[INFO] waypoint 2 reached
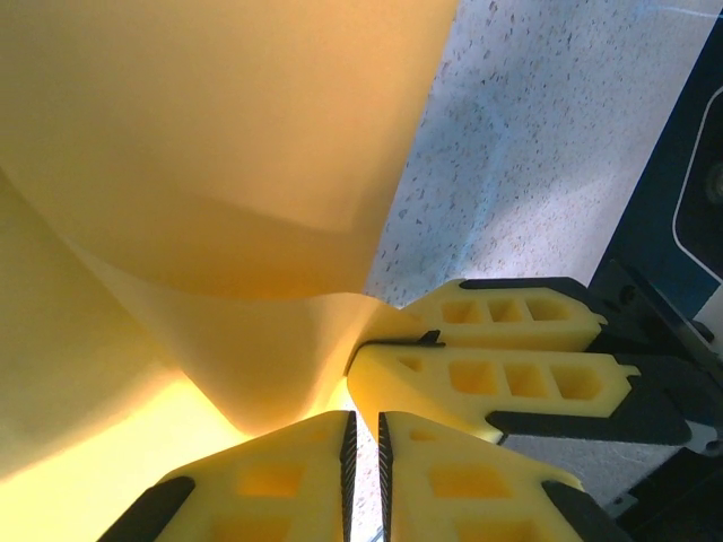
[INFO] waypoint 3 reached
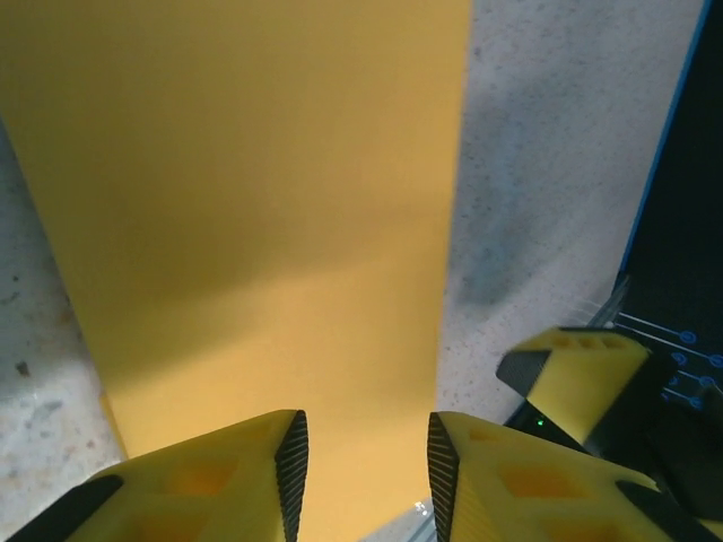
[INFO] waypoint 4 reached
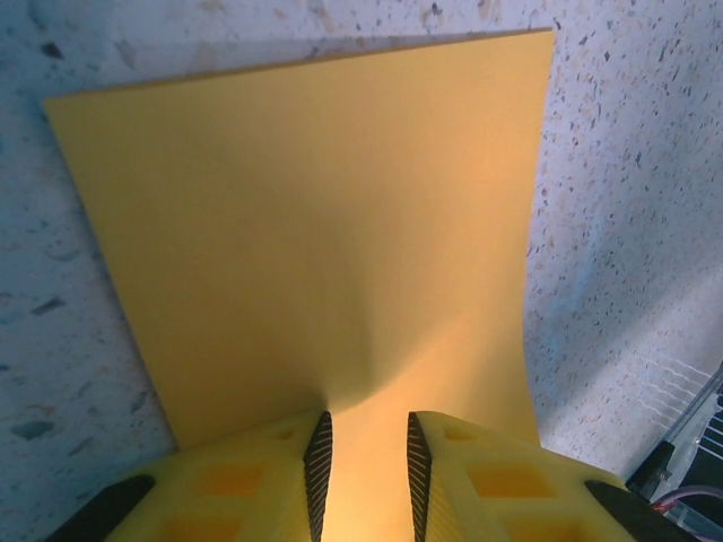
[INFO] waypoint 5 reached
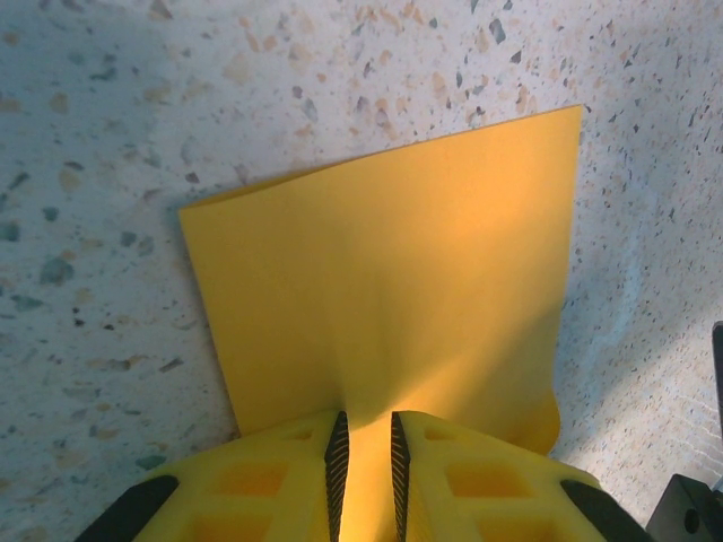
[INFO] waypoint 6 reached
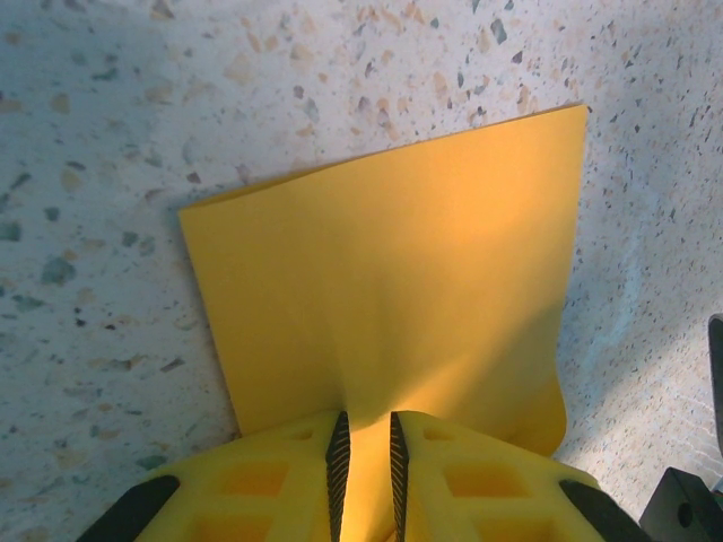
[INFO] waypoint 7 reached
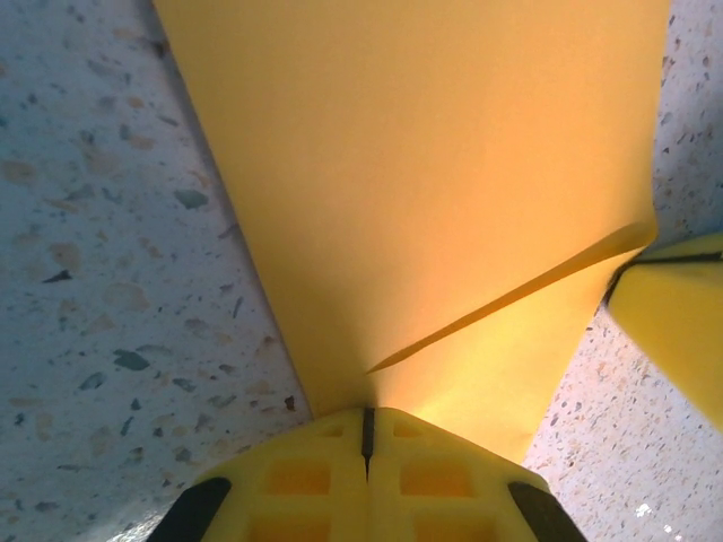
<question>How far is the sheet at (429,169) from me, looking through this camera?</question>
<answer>about 7.7 cm</answer>
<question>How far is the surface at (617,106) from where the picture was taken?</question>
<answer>about 9.2 cm</answer>
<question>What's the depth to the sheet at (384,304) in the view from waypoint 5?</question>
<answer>about 8.8 cm</answer>
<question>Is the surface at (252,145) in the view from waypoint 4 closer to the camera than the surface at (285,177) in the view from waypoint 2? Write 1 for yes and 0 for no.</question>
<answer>1</answer>
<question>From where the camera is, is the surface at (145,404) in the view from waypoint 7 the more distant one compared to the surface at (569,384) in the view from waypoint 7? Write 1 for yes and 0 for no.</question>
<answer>0</answer>
